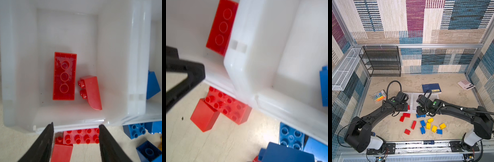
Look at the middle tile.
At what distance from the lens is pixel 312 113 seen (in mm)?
125

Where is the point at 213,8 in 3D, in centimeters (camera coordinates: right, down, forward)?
(-4.6, -10.2, 23.8)

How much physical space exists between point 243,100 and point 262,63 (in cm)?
4.8

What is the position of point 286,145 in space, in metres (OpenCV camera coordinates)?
(0.047, 0.073, 0.152)

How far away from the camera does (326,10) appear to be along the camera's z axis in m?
0.151

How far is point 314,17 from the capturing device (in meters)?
0.158

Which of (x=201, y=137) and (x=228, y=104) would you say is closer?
(x=228, y=104)

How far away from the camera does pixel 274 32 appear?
14.1 cm

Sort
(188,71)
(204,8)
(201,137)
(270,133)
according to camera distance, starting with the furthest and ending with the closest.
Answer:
(201,137) > (204,8) > (270,133) > (188,71)

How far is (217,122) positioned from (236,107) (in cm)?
6.2

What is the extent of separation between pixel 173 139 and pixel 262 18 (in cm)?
26.4

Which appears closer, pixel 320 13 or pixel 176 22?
pixel 320 13

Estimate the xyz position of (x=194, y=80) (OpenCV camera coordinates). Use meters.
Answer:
(-0.045, 0.001, 0.144)

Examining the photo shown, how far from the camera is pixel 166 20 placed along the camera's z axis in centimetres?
19.5

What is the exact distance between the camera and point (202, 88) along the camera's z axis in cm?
25.2

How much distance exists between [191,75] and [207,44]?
0.085m

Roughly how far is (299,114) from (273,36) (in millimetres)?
79

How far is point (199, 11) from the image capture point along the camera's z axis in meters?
0.223

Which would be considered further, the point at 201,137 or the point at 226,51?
the point at 201,137

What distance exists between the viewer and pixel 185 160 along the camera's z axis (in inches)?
10.61

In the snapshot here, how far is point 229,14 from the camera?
0.197 metres

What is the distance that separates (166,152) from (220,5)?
0.861 ft

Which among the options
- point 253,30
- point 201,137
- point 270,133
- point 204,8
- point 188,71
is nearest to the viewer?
point 253,30
